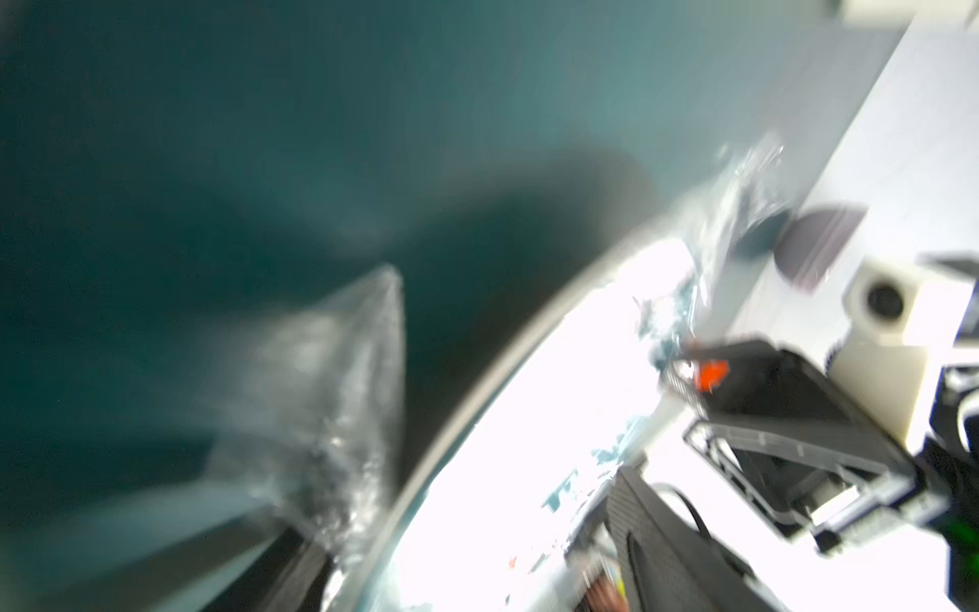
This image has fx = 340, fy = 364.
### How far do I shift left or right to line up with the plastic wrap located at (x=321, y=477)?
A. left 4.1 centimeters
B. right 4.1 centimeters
A

